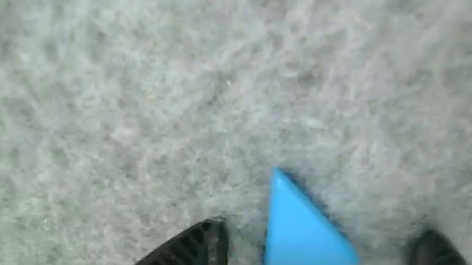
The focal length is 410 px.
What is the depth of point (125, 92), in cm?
9.9
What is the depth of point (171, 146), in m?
0.105
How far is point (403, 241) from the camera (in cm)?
11.7
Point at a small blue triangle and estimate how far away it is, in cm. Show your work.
Position in the image: (309, 254)
Endpoints: (265, 244), (356, 253)
Apparent size = sqrt((356 - 265)**2 + (253 - 244)**2) = 91 px
Actual size ~ 2.5 cm
Distance from the camera = focal length * actual size / apparent size = 410 * 2.5 / 91 = 11.3 cm
